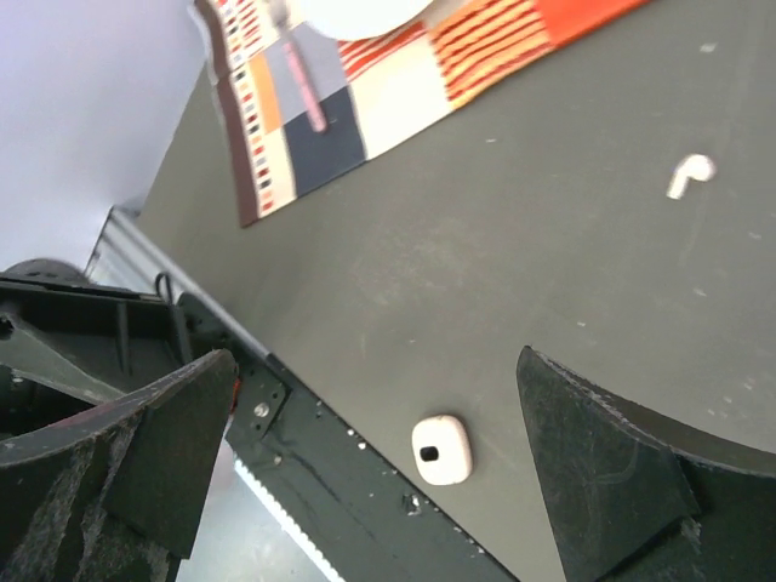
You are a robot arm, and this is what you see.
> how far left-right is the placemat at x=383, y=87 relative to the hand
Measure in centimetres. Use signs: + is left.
-0.1
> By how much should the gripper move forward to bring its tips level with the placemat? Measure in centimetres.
36.3
